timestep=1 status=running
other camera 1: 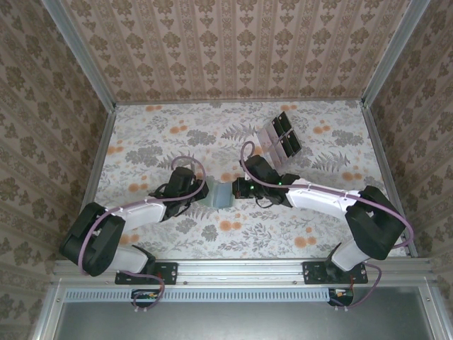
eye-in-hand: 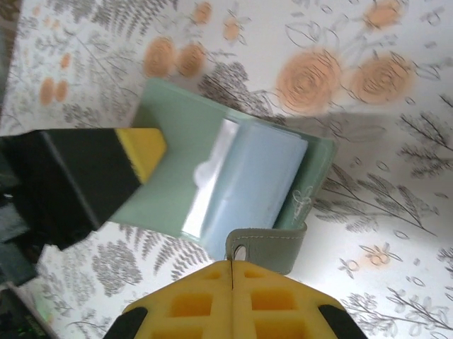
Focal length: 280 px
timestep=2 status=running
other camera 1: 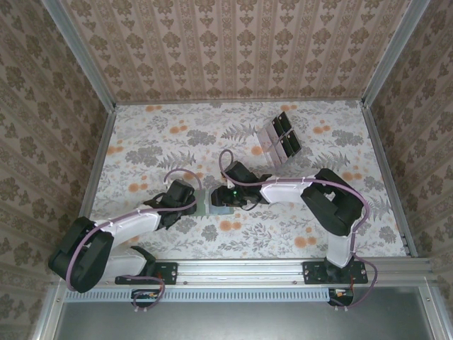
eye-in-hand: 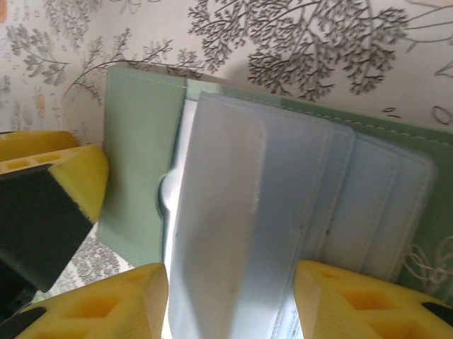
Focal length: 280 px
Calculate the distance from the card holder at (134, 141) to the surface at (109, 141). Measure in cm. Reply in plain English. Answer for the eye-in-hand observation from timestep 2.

Taking depth into account, the card holder at (134, 141) and the surface at (109, 141) are 2.7 centimetres apart.

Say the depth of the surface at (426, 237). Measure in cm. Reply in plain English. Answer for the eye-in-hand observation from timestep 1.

From the lens, the surface at (426, 237) is about 13.7 centimetres away.

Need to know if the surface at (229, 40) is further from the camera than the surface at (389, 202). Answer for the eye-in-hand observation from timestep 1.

Yep

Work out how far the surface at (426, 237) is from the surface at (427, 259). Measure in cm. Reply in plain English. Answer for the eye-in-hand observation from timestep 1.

A straight line from the surface at (426, 237) to the surface at (427, 259) would be 1.1 centimetres long.

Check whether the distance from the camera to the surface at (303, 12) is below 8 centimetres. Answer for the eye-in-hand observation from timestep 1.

Nope

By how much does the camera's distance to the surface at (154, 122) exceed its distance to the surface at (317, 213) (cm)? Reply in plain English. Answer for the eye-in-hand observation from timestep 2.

The surface at (154, 122) sits deeper in the scene than the surface at (317, 213), by 4.3 centimetres.

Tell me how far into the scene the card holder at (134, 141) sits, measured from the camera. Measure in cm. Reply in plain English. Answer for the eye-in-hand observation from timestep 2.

The card holder at (134, 141) appears at a camera distance of 13.7 centimetres.

